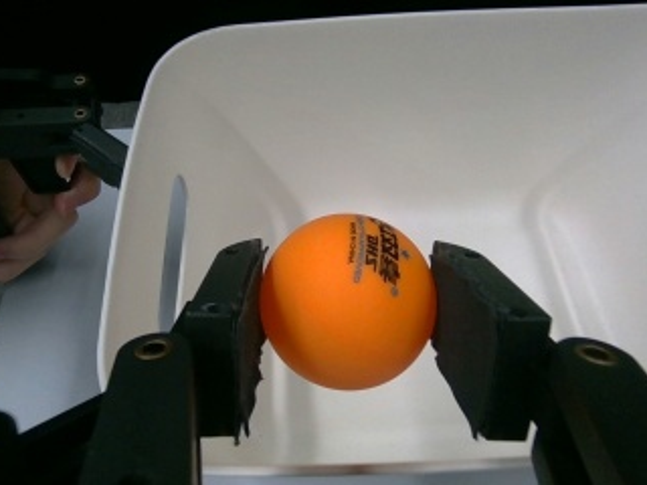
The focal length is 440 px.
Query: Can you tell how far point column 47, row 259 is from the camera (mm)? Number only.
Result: 301
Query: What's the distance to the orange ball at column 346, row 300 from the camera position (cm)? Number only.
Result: 7.1
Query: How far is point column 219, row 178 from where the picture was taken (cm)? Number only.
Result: 24.1
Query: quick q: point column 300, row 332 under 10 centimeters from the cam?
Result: yes
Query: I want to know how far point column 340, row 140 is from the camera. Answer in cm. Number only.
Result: 25.9
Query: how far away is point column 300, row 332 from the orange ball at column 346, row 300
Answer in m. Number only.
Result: 0.010
